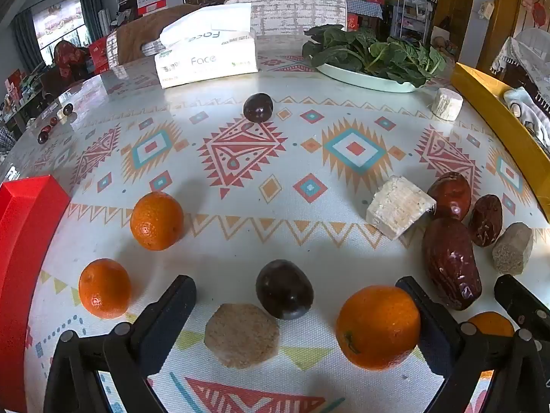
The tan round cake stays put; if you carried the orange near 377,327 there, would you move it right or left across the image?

left

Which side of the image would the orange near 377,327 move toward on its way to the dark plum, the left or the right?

left

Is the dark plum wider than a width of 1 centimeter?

Yes.

